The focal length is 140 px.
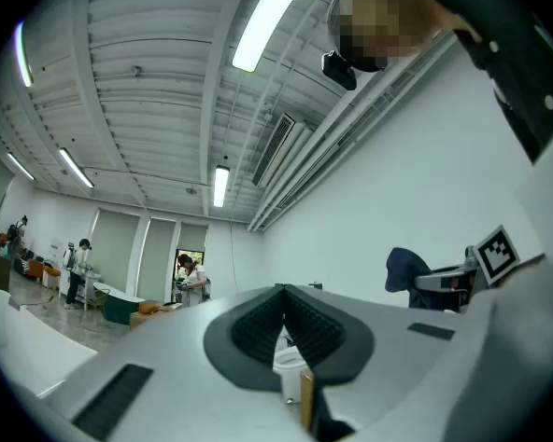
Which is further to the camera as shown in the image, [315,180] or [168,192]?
[168,192]

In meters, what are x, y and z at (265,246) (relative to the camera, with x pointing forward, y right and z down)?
(3.624, -0.279, 0.668)

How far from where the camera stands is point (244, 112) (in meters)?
1.32

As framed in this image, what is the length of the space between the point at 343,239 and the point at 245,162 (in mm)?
1755

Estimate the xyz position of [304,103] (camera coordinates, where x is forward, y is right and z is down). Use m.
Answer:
(1.230, 0.291, -1.280)

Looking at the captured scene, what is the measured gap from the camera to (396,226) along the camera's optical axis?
91.8cm

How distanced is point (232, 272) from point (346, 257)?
9.160ft

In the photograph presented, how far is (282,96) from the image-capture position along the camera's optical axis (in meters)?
1.18

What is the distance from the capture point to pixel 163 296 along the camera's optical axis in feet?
8.25

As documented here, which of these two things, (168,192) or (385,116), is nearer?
(385,116)

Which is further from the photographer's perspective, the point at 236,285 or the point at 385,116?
the point at 236,285

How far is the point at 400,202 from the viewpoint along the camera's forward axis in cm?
90.2

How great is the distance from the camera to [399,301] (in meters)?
0.78

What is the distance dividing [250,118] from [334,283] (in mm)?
2119

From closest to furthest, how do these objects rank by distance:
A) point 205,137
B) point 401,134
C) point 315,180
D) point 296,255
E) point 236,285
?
1. point 401,134
2. point 205,137
3. point 315,180
4. point 296,255
5. point 236,285

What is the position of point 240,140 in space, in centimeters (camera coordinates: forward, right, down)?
(168.3, -48.4, -106.9)

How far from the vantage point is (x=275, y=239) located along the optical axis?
314.0 centimetres

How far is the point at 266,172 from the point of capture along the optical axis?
1.92m

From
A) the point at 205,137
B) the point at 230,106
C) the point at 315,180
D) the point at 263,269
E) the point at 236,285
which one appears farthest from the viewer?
the point at 263,269

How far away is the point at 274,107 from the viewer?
1273 mm

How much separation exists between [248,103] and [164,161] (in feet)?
5.48

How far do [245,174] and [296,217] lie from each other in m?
1.15

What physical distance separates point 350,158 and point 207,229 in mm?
3474
